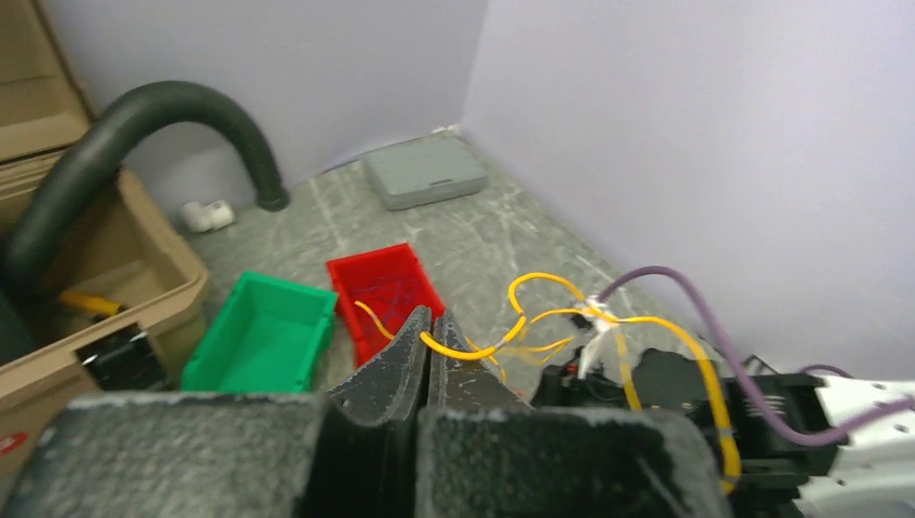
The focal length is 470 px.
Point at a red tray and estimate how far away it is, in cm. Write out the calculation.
Pixel: (379, 275)
Endpoints: (341, 314), (430, 283)
Size in pixels = sqrt((430 - 341)^2 + (314 - 283)^2) = 94 px
Actual size: about 12.4 cm
Depth = focal length * actual size / size in pixels = 470 * 12.4 / 94 = 62.0 cm
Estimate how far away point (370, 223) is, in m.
0.77
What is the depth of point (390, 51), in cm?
75.4
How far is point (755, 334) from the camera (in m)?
0.73
